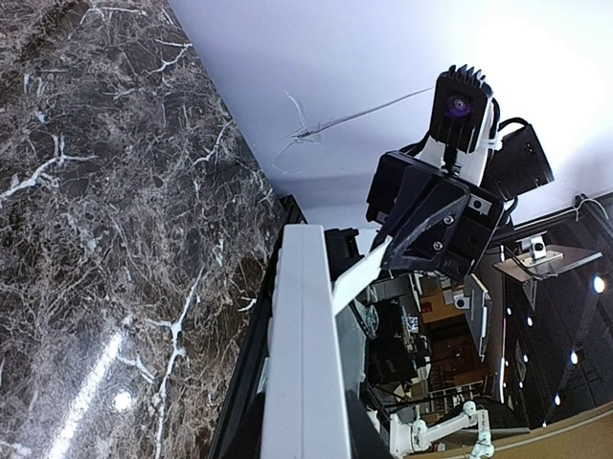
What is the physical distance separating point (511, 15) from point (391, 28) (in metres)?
0.254

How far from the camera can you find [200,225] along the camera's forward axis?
17.14 inches

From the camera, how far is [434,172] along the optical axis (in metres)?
0.213

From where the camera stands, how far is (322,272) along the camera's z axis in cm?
12.3

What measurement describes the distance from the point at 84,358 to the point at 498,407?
301.5 centimetres

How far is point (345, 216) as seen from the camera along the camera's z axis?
2.652ft

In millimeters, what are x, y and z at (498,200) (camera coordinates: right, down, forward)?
(142, -22, 204)

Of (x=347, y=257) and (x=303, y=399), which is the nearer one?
(x=303, y=399)

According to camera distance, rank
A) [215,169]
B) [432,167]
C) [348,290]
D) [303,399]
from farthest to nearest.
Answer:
[215,169], [432,167], [348,290], [303,399]

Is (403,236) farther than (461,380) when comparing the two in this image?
No

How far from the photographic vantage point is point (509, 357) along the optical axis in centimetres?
483.2

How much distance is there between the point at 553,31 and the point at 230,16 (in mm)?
665

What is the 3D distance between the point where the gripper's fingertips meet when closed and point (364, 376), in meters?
0.892

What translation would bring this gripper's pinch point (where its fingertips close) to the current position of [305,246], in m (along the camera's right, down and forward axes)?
(0.000, -0.047, 0.048)

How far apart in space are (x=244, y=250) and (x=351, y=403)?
1.492 ft

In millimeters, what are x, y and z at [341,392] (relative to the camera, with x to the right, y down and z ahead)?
(11, 40, 75)

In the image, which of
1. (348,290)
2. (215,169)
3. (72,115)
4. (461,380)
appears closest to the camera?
(348,290)

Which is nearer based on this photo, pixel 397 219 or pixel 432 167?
pixel 397 219

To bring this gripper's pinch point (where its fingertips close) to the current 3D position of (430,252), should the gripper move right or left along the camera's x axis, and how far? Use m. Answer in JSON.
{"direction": "right", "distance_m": 0.089}

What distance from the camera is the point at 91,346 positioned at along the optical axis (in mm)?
235

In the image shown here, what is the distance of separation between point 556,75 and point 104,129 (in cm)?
81.4

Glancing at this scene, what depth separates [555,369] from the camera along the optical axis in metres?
3.587

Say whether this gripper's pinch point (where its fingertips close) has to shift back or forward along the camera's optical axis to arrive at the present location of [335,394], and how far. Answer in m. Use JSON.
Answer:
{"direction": "back", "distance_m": 0.019}

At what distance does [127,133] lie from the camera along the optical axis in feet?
1.137

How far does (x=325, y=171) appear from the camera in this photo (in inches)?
29.30

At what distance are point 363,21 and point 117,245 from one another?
56.6 cm

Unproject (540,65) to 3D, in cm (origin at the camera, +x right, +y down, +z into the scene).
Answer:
(50.2, -34.3, 49.3)
